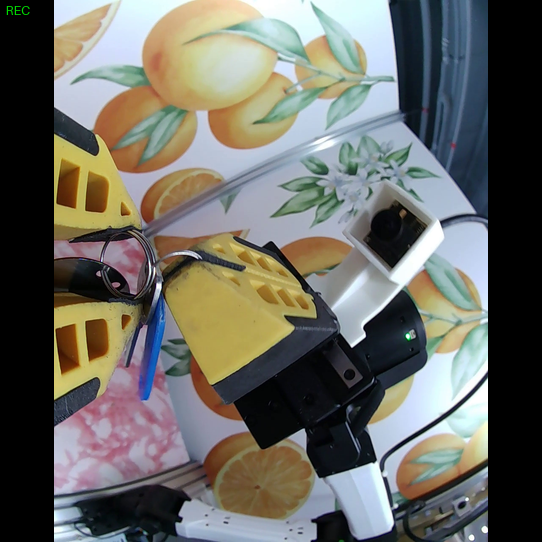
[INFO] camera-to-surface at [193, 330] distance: 8.3 cm.
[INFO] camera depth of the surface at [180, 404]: 65.9 cm.
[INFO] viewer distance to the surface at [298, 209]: 76.6 cm.
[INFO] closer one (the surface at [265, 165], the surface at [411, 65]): The surface at [265, 165].
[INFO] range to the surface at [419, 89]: 205.8 cm.
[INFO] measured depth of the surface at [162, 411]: 56.6 cm.
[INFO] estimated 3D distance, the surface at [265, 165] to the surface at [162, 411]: 72.9 cm.
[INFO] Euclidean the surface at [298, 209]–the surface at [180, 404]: 61.3 cm.
